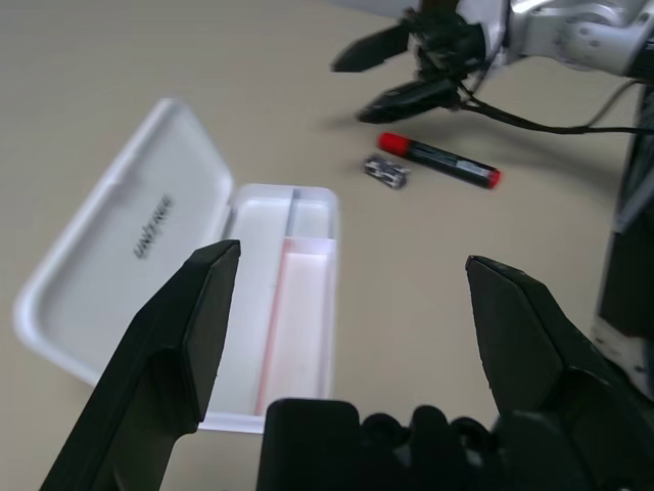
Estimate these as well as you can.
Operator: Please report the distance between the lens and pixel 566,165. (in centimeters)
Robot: Roughly 38.4 centimeters from the viewpoint.
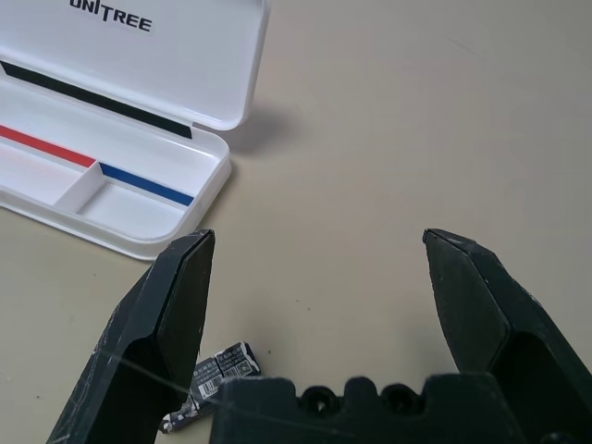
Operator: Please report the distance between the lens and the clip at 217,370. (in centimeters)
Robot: Roughly 14.1 centimeters from the viewpoint.
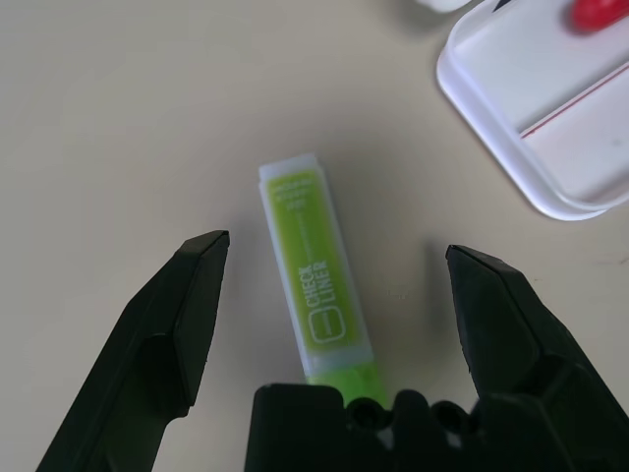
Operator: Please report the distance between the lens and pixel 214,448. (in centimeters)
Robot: Roughly 14.4 centimeters from the viewpoint.
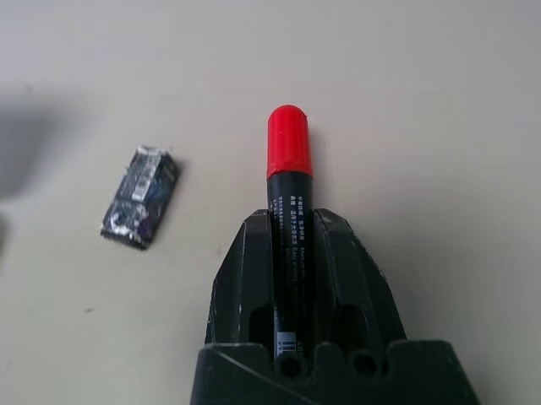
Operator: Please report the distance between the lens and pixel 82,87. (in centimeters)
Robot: Roughly 18.0 centimeters from the viewpoint.
